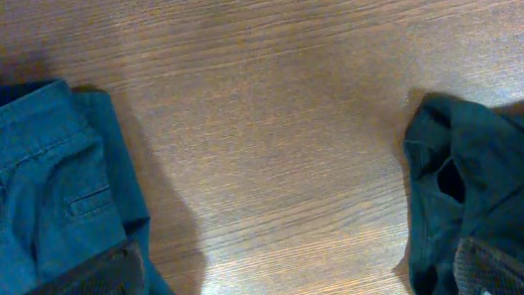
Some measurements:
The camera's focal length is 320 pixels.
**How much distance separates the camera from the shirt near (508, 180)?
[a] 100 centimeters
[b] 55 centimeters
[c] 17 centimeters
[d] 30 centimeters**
[d]

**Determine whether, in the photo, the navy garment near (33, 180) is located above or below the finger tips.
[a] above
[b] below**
[a]

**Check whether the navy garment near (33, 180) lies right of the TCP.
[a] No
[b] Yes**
[a]

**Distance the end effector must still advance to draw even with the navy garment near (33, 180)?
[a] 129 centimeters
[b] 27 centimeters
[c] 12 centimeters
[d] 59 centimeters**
[c]

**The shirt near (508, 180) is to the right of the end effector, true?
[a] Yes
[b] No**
[a]

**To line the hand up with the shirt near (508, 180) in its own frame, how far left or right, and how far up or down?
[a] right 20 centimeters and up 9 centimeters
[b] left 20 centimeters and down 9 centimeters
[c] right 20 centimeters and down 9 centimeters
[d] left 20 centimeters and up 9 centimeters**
[c]

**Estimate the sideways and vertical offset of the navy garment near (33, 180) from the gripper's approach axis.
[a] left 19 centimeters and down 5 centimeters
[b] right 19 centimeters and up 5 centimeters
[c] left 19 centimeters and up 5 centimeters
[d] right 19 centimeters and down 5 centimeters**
[a]

